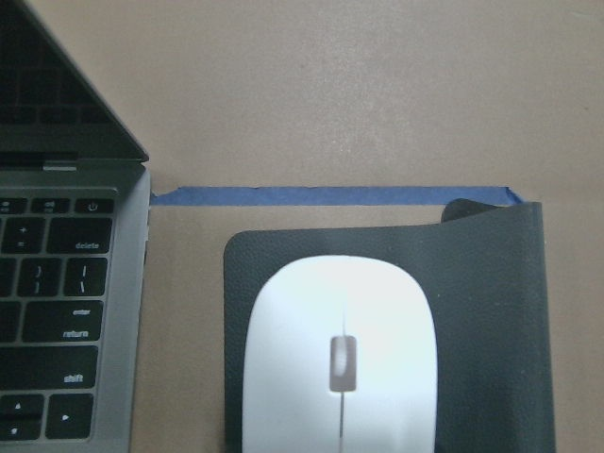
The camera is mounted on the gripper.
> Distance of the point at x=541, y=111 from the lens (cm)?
Somewhere near 24.3 cm.
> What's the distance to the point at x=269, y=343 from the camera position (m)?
It's roughly 0.137 m from the lens.
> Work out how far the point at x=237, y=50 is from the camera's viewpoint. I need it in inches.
9.4 in from the camera.
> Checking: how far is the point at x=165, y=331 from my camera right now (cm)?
The camera is 19.4 cm from the point at x=165, y=331.
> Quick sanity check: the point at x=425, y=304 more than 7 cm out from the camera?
Yes.
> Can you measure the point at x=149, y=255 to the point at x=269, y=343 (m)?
approx 0.092 m
